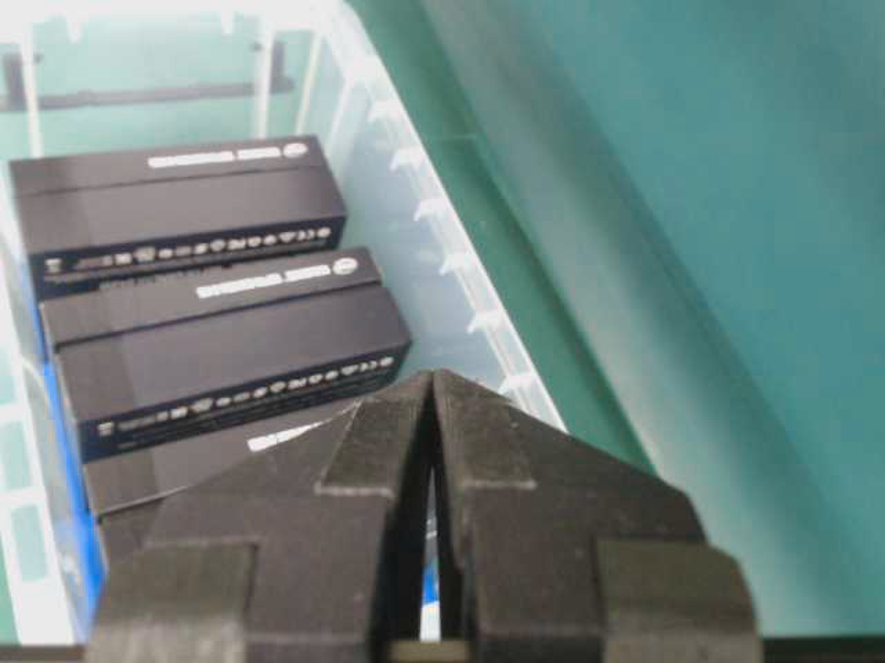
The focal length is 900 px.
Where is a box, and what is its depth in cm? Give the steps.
Position in the image: (145, 387)
Endpoints: (62, 406), (404, 323)
Span in pixels = sqrt((404 - 62)**2 + (406 - 323)**2) = 352 px
Actual span ~ 14.4 cm
Distance = focal length * actual span / span in pixels = 900 * 14.4 / 352 = 36.8 cm
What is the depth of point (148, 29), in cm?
41.1
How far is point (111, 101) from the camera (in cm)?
43.2
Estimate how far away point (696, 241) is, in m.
0.517
